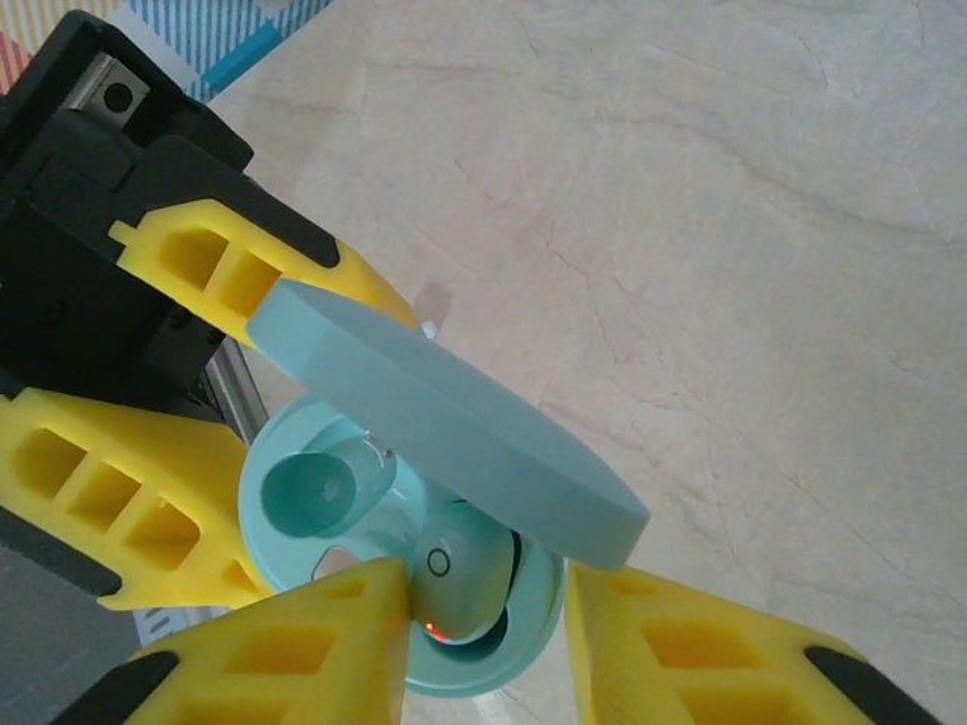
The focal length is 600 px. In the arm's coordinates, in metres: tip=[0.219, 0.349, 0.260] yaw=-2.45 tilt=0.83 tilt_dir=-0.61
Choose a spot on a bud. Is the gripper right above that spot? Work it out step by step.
Bud: at (461, 582)
Where the gripper would land: (486, 588)
Offset right in the image ≈ -0.002 m
Offset up in the image ≈ 0.001 m
Image right, in the arm's axes = (cos(yaw), sin(yaw)) = (cos(-2.45), sin(-2.45)) = (-0.770, -0.638)
Image up, in the arm's axes = (-sin(yaw), cos(yaw)) = (0.638, -0.770)
Move = offset right · image right + offset up · image up = -0.002 · (-0.770, -0.638) + 0.001 · (0.638, -0.770) = (0.002, 0.001) m
Goal = tip + move = (0.219, 0.349) + (0.002, 0.001) = (0.221, 0.350) m
Distance to move = √(0.002² + 0.001²) = 0.002 m
Lined up (within 0.02 m)? 0.002 < 0.02, so yes
